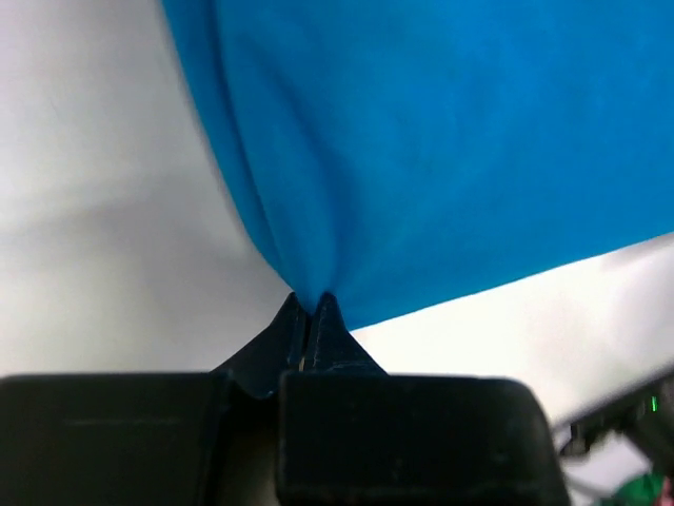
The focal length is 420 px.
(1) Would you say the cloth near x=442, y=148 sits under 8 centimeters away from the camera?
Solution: No.
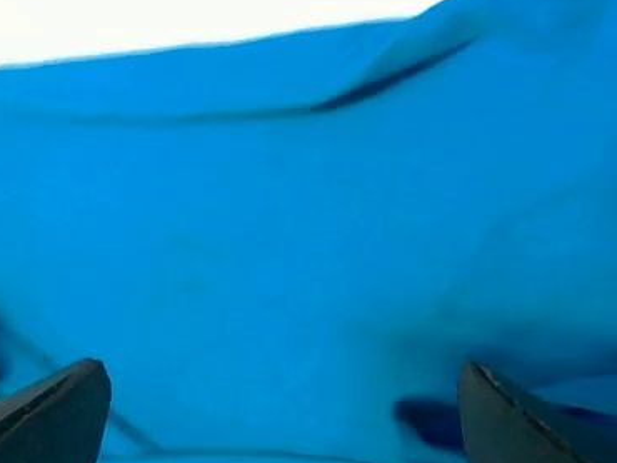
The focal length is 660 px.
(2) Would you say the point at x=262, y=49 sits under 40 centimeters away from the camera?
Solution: Yes.
